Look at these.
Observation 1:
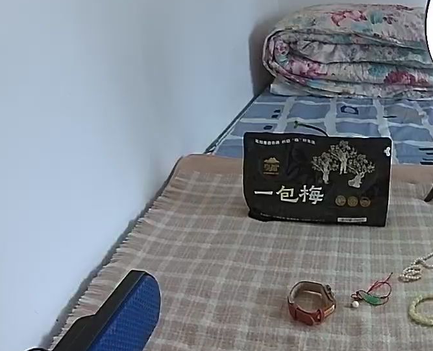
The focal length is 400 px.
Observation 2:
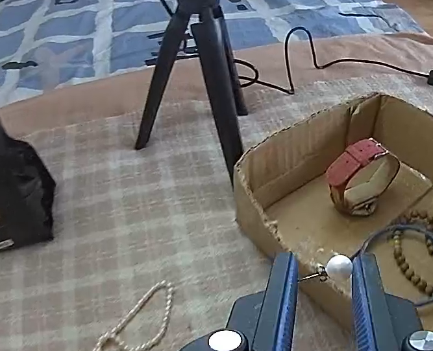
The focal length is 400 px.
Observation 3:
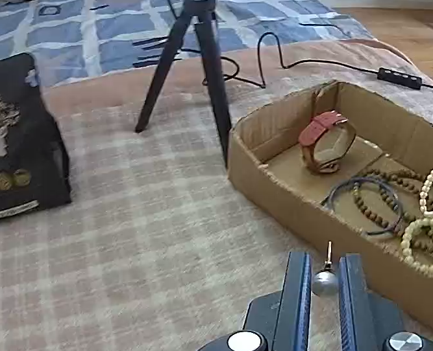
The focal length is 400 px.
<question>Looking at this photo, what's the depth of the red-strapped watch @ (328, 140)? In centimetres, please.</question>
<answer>39.1 centimeters</answer>
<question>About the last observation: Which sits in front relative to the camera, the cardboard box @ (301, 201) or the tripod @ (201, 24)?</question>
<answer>The cardboard box</answer>
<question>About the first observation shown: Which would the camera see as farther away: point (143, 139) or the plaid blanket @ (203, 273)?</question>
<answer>Point (143, 139)</answer>
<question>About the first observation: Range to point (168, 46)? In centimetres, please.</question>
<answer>79.2 centimeters</answer>
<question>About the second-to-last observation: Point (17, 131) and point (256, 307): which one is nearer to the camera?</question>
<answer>Point (256, 307)</answer>
